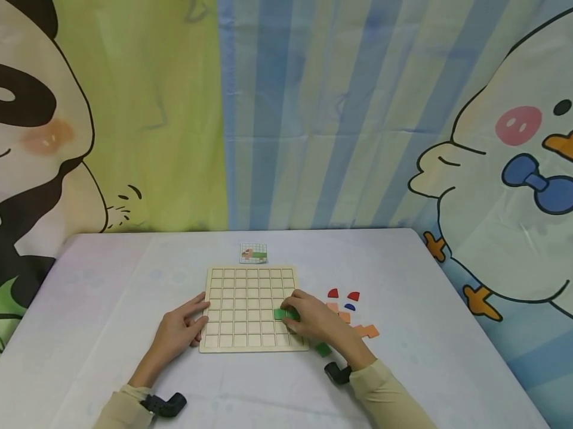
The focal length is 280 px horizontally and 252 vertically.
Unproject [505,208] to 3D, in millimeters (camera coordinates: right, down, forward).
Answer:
(472, -13, 660)

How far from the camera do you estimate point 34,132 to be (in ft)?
1.57

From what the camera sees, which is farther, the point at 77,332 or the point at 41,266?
the point at 41,266

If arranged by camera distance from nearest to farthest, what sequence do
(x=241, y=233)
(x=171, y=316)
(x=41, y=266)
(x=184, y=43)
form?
1. (x=184, y=43)
2. (x=171, y=316)
3. (x=41, y=266)
4. (x=241, y=233)

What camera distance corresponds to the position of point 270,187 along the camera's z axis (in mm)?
689

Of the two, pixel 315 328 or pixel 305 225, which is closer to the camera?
pixel 315 328

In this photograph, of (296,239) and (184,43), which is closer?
(184,43)

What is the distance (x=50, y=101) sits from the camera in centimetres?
48.2

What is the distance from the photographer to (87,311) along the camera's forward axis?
561 mm

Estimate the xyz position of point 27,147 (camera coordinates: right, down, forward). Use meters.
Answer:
(-0.486, -0.140, 0.479)

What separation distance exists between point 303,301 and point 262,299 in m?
0.13

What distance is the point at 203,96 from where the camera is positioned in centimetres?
51.8

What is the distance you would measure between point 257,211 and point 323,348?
387 mm

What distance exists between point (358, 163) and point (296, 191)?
17.0cm

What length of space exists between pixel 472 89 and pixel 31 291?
105.9 centimetres

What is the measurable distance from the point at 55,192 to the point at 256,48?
0.55m

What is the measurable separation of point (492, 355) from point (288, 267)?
0.47m

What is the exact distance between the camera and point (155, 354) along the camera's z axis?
46.4cm

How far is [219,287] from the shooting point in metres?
0.65

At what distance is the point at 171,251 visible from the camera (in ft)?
2.35

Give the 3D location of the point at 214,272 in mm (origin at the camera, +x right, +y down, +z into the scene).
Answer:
(-179, 159, 677)

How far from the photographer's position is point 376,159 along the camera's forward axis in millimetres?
720

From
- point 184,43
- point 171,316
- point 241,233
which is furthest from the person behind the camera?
point 241,233
